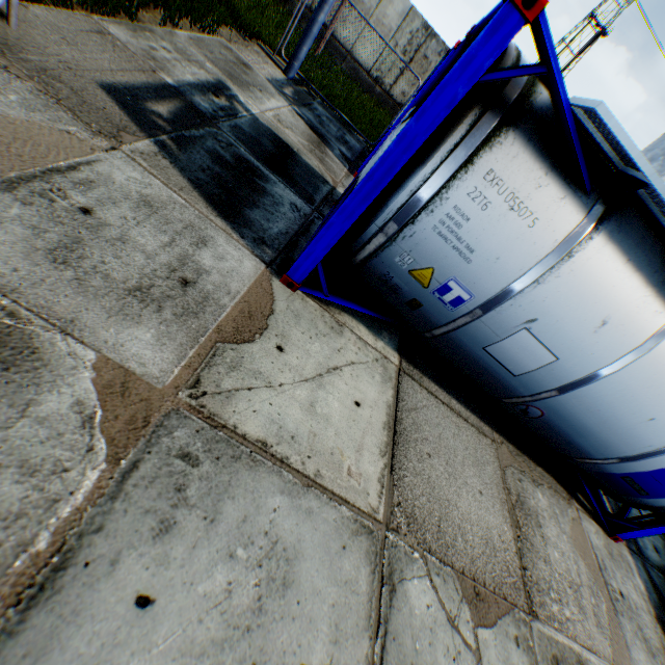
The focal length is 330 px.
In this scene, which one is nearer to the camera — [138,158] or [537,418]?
[138,158]

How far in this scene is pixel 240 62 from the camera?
24.0 feet

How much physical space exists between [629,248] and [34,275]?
4947 mm

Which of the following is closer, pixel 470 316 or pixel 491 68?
pixel 491 68

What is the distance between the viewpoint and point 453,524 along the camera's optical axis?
3381 millimetres

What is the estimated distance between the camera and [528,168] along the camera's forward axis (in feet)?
9.41

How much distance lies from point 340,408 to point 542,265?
2.39m

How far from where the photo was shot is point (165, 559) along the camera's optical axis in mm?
1822

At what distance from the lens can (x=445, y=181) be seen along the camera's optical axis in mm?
2914

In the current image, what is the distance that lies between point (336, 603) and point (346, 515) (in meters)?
0.56

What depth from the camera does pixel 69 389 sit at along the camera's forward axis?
1983mm

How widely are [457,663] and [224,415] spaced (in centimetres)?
261

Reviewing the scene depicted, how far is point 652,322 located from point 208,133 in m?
5.87

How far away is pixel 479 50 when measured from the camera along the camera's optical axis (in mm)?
2326

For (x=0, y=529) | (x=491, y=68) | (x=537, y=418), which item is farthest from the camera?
(x=537, y=418)

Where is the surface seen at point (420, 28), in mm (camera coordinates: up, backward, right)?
(13332, -14586, 3852)

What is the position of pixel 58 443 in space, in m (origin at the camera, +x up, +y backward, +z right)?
(-0.60, -1.82, -1.49)

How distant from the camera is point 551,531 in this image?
4473mm

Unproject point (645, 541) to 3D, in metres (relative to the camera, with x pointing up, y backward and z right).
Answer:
(-4.03, -6.40, 6.03)

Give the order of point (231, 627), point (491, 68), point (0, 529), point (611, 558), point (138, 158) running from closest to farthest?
1. point (0, 529)
2. point (231, 627)
3. point (491, 68)
4. point (138, 158)
5. point (611, 558)

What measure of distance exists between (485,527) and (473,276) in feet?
9.00

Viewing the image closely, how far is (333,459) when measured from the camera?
2895 mm

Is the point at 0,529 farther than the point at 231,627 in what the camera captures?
No
